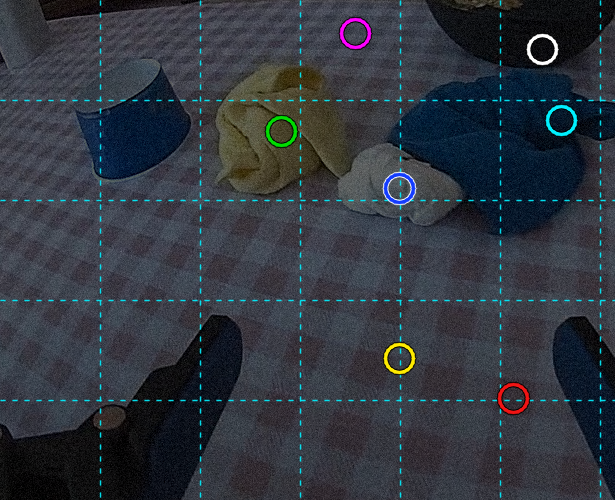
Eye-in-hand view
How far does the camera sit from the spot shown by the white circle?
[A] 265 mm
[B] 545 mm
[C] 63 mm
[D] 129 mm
[A] 265 mm
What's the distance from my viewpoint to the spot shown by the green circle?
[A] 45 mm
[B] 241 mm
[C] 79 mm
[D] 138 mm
[B] 241 mm
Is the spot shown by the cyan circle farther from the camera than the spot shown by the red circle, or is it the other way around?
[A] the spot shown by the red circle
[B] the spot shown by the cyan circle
[B] the spot shown by the cyan circle
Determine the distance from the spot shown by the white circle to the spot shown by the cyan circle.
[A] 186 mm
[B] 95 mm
[B] 95 mm
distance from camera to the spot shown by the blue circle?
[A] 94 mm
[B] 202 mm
[B] 202 mm
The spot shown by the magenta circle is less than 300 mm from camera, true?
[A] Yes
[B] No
[B] No
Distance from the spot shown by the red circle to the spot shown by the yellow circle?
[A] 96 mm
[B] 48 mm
[B] 48 mm
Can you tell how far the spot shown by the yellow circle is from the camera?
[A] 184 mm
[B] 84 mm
[A] 184 mm
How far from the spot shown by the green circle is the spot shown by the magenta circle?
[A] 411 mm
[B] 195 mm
[B] 195 mm
